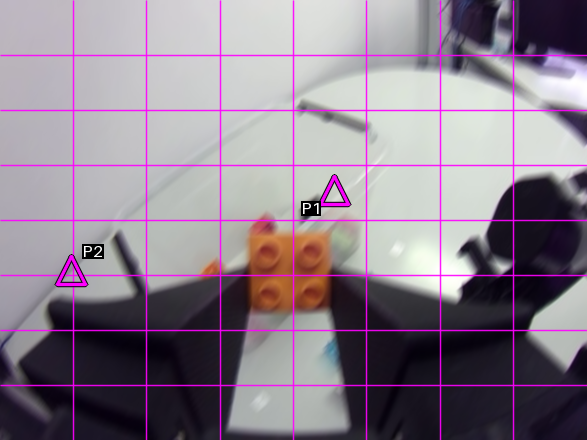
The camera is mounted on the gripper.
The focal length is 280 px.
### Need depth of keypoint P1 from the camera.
approx. 39.3 cm

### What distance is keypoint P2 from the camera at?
approx. 47.5 cm

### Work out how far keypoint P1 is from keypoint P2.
approx. 59.1 cm

